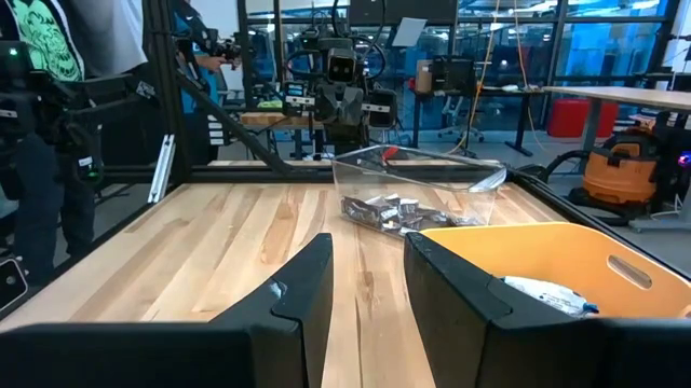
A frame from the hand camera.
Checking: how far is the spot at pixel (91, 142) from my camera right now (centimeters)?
about 75.7cm
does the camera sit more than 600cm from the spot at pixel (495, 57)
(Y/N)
N
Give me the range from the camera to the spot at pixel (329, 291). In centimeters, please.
about 8.7cm
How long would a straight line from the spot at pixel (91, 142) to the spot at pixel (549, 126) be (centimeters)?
about 492.0cm
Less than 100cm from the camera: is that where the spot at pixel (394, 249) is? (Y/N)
Y
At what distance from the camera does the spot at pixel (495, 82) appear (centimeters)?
about 427.7cm
